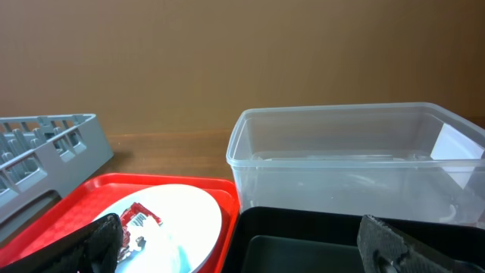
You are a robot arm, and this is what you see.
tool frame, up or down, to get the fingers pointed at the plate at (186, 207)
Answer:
Down
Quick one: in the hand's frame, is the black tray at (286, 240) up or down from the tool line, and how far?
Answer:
0.176 m down
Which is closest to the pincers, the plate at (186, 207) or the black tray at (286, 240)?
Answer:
The black tray
